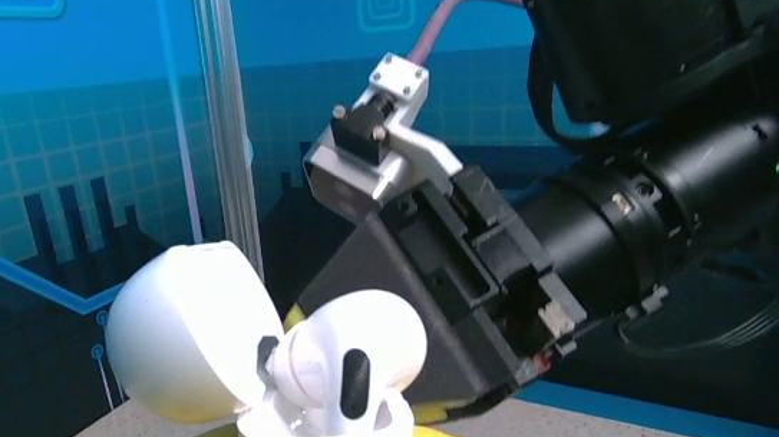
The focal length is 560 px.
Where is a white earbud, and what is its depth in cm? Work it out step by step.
Position in the image: (359, 350)
Edges: (310, 317), (391, 391)
Size in pixels = sqrt((391 - 310)^2 + (391 - 317)^2) = 110 px
True size: about 1.4 cm
Depth = focal length * true size / size in pixels = 560 * 1.4 / 110 = 7.1 cm
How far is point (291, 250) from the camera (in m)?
0.868
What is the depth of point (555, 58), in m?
0.196
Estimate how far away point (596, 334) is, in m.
0.664
